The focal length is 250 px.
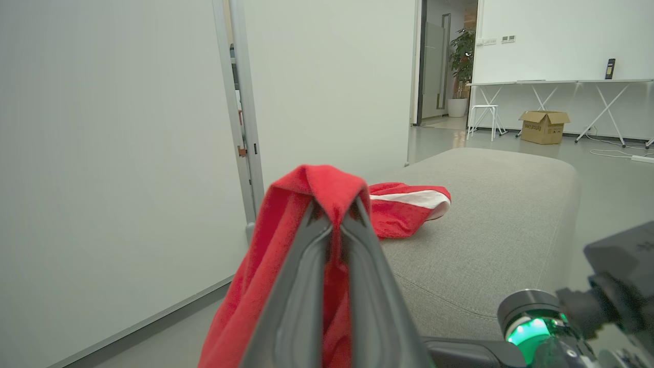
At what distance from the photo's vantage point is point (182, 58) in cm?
61.4

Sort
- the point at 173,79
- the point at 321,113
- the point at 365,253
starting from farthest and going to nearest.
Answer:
the point at 321,113
the point at 173,79
the point at 365,253

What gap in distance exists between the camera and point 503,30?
9.060 feet

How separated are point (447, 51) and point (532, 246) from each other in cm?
523.6

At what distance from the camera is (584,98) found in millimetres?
2454

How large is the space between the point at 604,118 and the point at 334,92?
10.423 feet

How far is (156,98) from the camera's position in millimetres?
596

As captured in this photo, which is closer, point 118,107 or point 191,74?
point 118,107

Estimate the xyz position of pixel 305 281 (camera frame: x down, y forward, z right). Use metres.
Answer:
(0.025, 0.065, -0.005)

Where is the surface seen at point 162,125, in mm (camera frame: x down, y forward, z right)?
(-148, 617, -412)

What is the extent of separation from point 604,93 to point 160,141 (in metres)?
3.73

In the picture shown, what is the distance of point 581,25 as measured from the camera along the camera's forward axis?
2.25 metres

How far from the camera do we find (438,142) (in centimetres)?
314.6

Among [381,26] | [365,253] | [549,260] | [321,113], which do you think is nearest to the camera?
[365,253]

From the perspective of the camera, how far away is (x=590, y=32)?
2.22 meters

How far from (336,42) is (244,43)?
0.38 meters

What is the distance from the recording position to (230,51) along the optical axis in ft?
2.30

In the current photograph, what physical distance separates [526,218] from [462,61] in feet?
16.49

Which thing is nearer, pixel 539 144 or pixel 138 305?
pixel 138 305

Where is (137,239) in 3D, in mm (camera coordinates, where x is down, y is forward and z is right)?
(141, 630, -482)

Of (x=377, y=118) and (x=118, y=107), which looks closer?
(x=118, y=107)

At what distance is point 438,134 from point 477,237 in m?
3.44

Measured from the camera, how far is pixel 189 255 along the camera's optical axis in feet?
2.40
